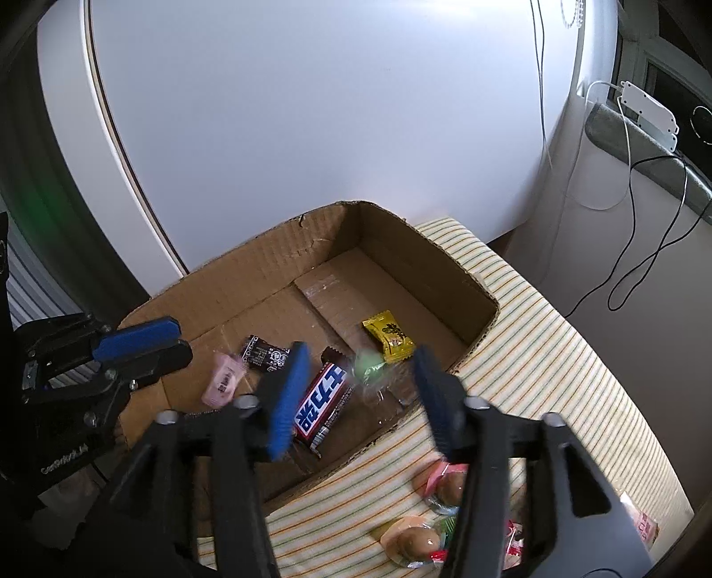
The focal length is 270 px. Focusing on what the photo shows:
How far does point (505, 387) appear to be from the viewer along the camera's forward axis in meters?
0.186

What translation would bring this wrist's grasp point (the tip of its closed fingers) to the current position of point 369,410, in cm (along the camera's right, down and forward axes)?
(0.7, 5.5, 4.9)

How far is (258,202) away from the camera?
0.671 feet

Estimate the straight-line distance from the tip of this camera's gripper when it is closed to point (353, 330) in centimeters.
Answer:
9.0

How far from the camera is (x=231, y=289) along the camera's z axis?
0.715 feet

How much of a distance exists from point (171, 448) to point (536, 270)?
0.679 metres

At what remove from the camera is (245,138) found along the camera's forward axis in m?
0.163

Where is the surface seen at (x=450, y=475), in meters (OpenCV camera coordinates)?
(0.061, 0.130, 0.140)

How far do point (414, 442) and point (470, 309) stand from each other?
0.105 m

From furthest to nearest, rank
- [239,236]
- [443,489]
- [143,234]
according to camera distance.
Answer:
[239,236], [143,234], [443,489]

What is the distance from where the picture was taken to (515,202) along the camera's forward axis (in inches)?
17.16

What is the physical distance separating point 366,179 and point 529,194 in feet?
1.270

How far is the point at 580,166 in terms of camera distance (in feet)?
1.135

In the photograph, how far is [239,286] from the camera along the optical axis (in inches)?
8.72

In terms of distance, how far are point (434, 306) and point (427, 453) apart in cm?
12.1

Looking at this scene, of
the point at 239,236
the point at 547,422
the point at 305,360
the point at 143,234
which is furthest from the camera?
the point at 239,236

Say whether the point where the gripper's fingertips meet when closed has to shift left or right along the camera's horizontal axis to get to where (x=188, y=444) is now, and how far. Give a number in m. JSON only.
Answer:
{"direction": "left", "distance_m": 0.050}

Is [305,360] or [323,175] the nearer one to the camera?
[305,360]

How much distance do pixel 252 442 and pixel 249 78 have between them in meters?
0.197

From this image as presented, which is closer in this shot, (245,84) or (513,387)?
(245,84)

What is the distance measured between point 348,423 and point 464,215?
32.7cm

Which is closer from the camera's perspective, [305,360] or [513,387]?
[305,360]

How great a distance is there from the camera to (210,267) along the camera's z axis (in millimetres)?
196

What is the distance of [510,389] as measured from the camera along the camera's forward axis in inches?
7.25

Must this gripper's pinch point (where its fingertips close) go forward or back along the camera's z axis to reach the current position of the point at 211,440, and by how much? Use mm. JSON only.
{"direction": "back", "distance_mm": 69}

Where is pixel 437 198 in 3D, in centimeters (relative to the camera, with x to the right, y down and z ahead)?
(9.8, -10.1, 31.9)

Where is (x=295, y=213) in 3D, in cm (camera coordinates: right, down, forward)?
(-5.5, -5.9, 23.0)
